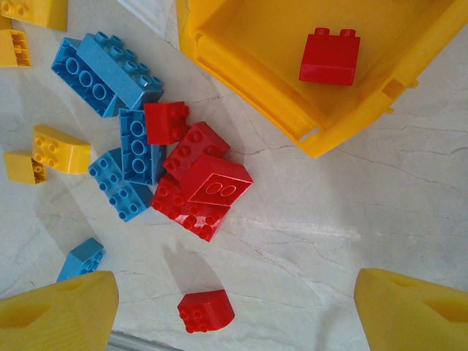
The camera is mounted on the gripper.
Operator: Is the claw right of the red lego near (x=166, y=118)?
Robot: Yes
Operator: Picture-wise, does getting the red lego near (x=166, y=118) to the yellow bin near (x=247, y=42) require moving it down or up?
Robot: up
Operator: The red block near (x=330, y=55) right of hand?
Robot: Yes
